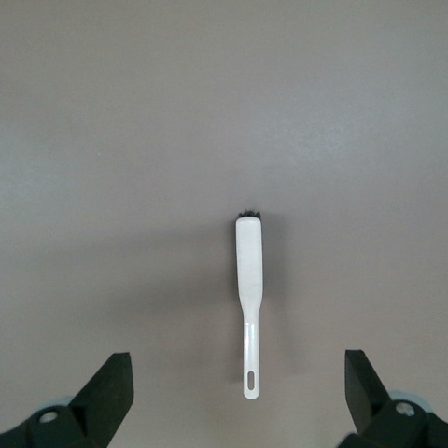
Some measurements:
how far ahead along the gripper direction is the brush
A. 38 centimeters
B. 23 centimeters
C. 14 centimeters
A.
